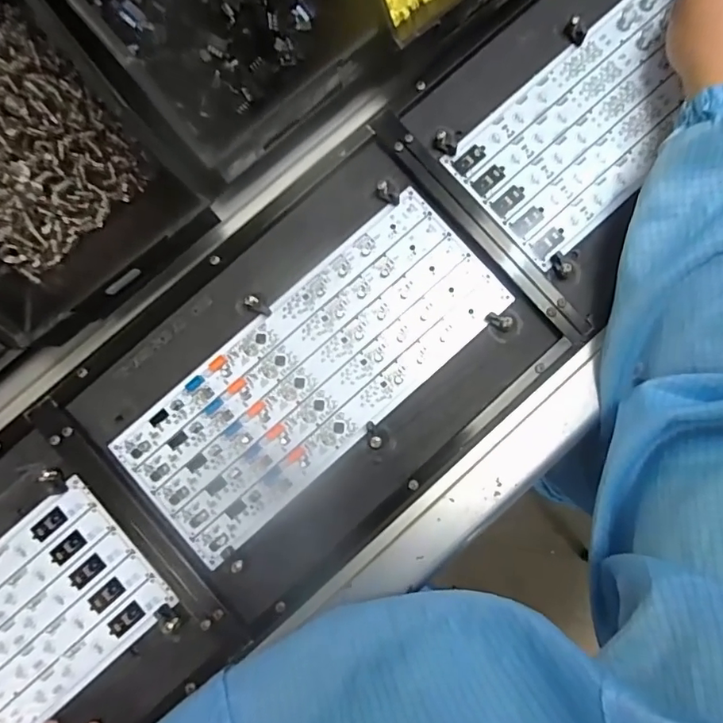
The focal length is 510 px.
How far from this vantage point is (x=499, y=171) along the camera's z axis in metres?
0.387

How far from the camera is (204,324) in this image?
15.50 inches

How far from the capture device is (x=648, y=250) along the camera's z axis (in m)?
0.321

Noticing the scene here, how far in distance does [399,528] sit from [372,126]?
0.984ft

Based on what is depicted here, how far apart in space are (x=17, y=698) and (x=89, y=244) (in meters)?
0.324

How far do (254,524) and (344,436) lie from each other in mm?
91

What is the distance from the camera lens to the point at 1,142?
1.235ft

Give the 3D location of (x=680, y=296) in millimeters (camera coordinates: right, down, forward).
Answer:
(205, -42, 313)

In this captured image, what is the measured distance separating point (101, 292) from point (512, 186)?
30.2 centimetres

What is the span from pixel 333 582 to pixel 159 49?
1.229 feet

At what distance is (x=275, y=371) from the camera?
0.388 metres

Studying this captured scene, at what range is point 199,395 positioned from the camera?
38.9cm

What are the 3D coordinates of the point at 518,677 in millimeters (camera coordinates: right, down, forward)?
(80, 160, 254)

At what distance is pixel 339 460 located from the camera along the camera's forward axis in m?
0.380

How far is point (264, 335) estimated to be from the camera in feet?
1.284

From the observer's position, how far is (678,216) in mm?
314

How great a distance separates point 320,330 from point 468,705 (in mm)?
252

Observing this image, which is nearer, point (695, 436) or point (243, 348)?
point (695, 436)

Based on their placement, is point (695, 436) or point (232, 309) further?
point (232, 309)

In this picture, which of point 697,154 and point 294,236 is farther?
point 294,236

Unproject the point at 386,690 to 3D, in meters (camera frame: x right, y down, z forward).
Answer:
(0.014, 0.173, 0.269)
